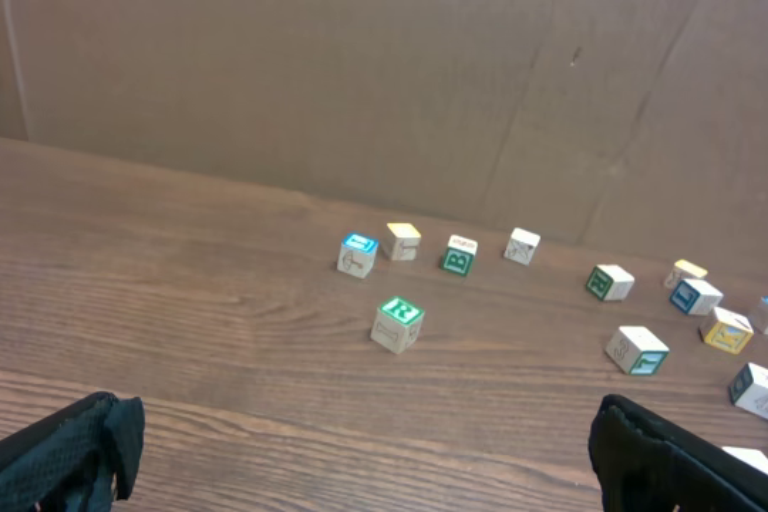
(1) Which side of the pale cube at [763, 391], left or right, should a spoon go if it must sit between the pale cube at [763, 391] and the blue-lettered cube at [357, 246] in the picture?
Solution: left
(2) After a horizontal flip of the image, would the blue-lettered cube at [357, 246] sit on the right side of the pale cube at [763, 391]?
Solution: yes
